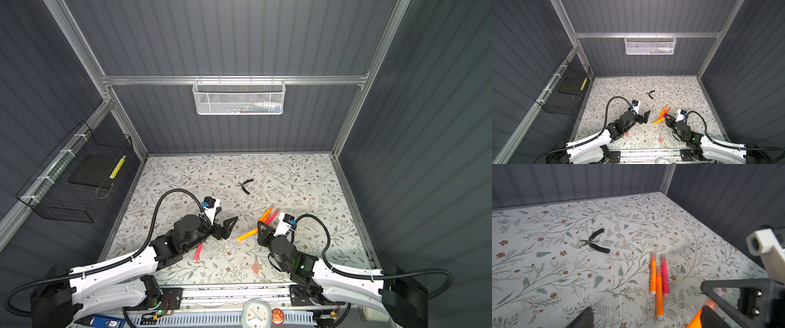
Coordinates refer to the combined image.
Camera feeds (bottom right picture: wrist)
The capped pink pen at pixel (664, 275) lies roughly 0.259 m from the fingertips.
